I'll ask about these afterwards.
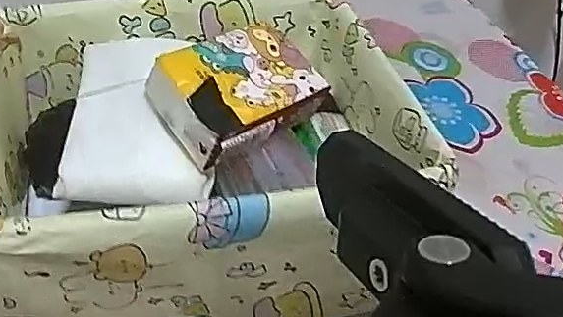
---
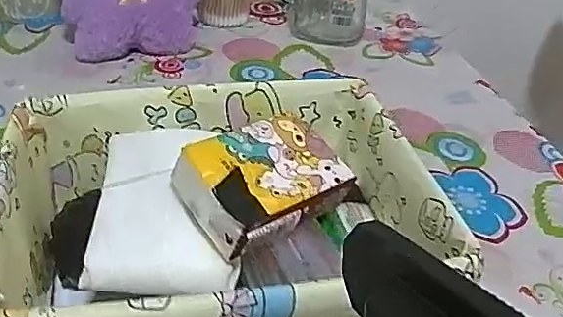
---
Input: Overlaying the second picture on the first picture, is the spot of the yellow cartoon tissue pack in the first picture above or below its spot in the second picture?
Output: above
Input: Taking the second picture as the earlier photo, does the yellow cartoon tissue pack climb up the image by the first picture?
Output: yes
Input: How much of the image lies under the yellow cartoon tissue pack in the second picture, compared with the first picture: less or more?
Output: less
